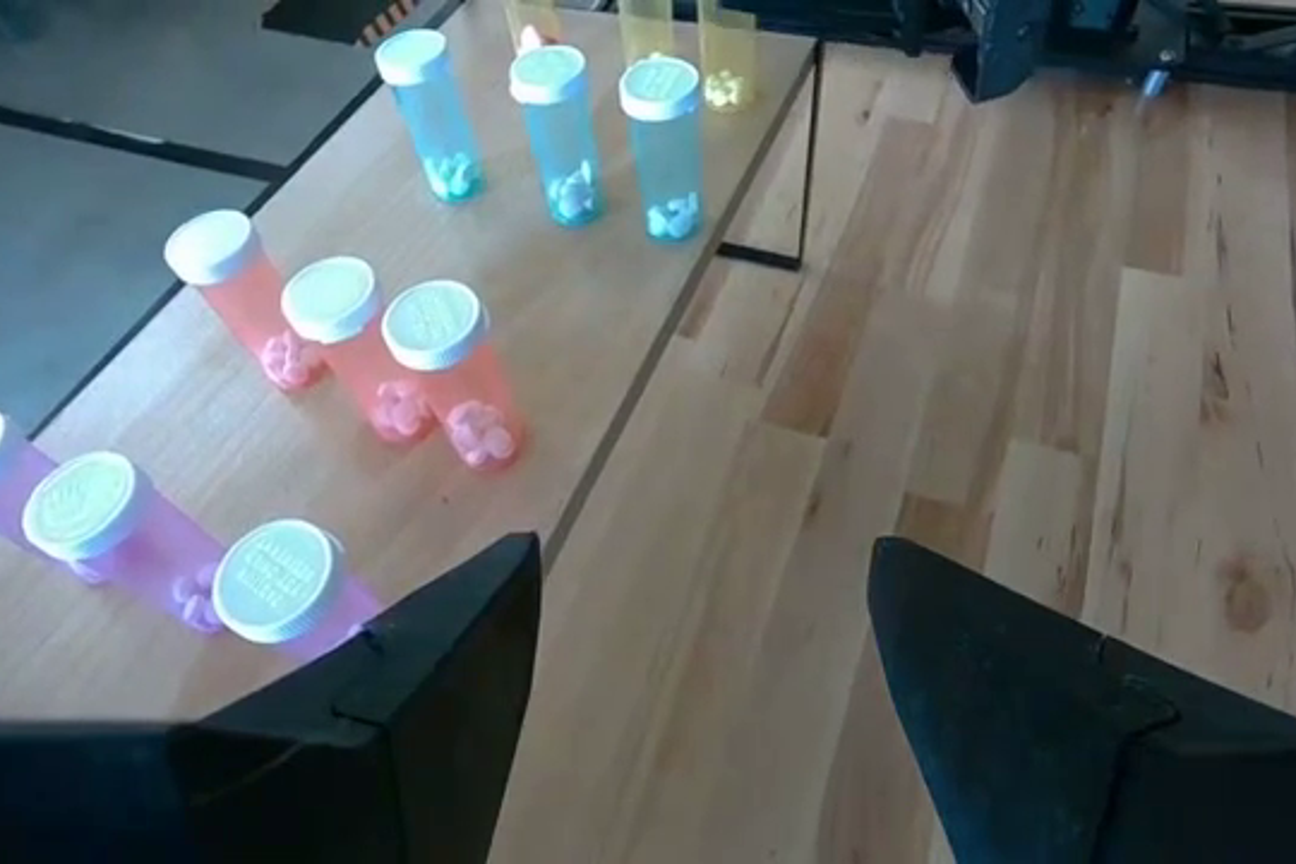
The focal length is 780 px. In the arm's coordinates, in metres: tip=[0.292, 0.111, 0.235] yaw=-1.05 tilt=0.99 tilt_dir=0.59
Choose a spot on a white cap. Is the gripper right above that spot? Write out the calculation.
White cap: pixel (334, 303)
Spot straight below the gripper: (748, 852)
Error right in the picture ≈ -0.101 m
Error up in the picture ≈ 0.105 m
Picture right, in the arm's axes = (cos(yaw), sin(yaw)) = (cos(-1.05), sin(-1.05)) = (0.498, -0.867)
Picture up, in the arm's axes = (-sin(yaw), cos(yaw)) = (0.867, 0.498)
Move = error right · picture right + error up · picture up = -0.101 · (0.498, -0.867) + 0.105 · (0.867, 0.498) = (0.041, 0.140) m
Goal = tip + move = (0.292, 0.111) + (0.041, 0.140) = (0.333, 0.251) m
Distance to move = √(0.041² + 0.140²) = 0.146 m
Lined up (within 0.02 m)? 0.146 ≥ 0.02, so no
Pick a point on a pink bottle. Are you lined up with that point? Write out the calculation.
Pink bottle: pixel (217, 255)
Spot straight below the gripper: (748, 852)
Error right in the picture ≈ -0.144 m
Error up in the picture ≈ 0.131 m
Picture right, in the arm's axes = (cos(yaw), sin(yaw)) = (cos(-1.05), sin(-1.05)) = (0.498, -0.867)
Picture up, in the arm's axes = (-sin(yaw), cos(yaw)) = (0.867, 0.498)
Move = error right · picture right + error up · picture up = -0.144 · (0.498, -0.867) + 0.131 · (0.867, 0.498) = (0.042, 0.190) m
Goal = tip + move = (0.292, 0.111) + (0.042, 0.190) = (0.334, 0.301) m
Distance to move = √(0.042² + 0.190²) = 0.195 m
Lined up (within 0.02 m)? 0.195 ≥ 0.02, so no
